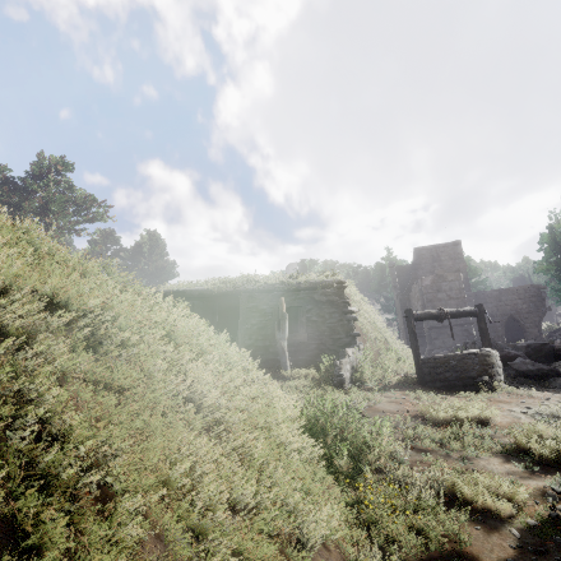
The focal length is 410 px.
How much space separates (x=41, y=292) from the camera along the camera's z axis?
2422 mm

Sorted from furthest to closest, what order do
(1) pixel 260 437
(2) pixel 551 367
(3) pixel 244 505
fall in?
1. (2) pixel 551 367
2. (1) pixel 260 437
3. (3) pixel 244 505

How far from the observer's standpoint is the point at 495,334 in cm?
3379

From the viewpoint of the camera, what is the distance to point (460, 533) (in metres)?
3.48

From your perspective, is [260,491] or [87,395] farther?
[260,491]

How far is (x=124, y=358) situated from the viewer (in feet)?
9.06

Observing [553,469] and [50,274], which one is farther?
[553,469]

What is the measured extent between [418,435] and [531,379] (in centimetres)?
655

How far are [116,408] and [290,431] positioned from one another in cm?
280

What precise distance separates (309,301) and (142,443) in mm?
11025

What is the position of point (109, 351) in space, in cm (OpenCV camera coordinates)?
(-113, 47, 275)

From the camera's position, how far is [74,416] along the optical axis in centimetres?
198

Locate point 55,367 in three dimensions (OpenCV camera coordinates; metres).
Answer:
(-1.24, 0.48, 2.30)

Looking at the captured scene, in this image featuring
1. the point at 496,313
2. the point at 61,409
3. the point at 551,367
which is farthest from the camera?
the point at 496,313

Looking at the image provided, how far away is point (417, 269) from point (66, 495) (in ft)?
118

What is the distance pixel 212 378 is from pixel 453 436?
4096 mm

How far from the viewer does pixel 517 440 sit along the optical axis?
5.45 meters

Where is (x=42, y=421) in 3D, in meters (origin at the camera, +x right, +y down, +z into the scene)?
(-1.14, 0.68, 2.02)

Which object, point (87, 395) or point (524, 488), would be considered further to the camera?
point (524, 488)

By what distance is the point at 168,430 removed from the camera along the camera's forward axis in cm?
274

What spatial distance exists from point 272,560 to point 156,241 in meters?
53.6

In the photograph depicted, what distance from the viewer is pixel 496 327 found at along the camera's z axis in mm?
33897

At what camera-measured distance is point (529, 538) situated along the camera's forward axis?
3586 mm
